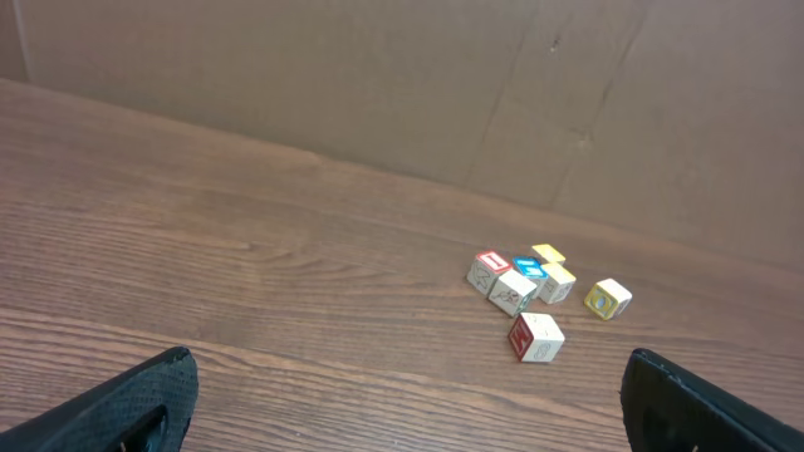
Looking through the camera, the block @ (534,337) is about 334 mm away.
The block @ (534,337) is approximately 45 mm in width.
